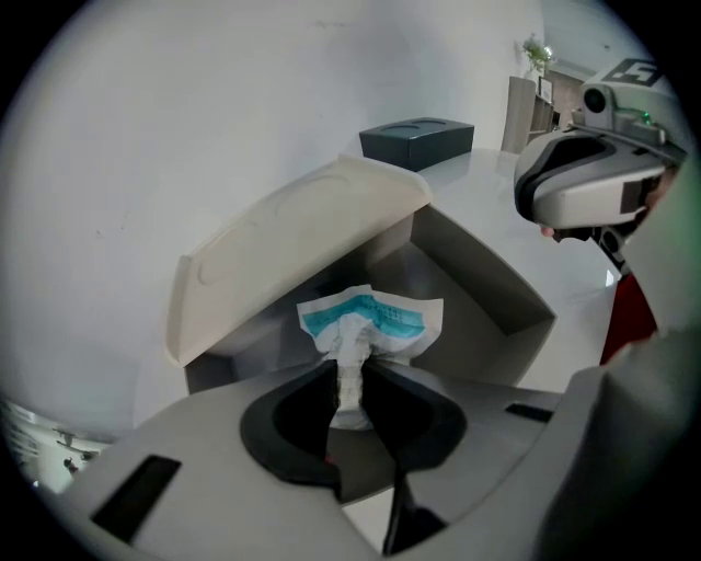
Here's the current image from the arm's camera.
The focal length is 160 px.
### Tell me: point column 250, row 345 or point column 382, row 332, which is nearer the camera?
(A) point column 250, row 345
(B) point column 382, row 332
B

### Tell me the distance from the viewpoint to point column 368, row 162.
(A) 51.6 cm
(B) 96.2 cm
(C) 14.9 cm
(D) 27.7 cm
C

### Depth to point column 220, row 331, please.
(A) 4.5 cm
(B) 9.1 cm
B

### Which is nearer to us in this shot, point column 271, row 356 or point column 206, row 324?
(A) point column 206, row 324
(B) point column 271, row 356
A

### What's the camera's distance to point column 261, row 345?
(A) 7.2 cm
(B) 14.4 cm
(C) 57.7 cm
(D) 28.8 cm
B

